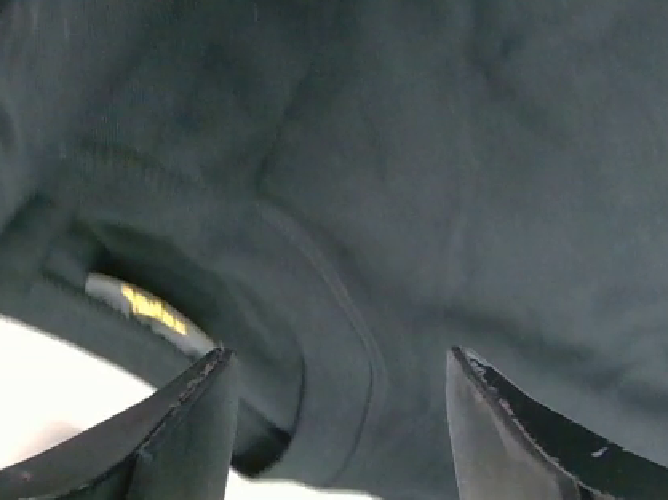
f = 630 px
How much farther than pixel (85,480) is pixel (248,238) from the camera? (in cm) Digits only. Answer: 11.9
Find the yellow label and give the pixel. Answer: (155,312)
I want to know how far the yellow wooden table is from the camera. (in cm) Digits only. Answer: not visible
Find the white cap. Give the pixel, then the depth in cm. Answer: not visible
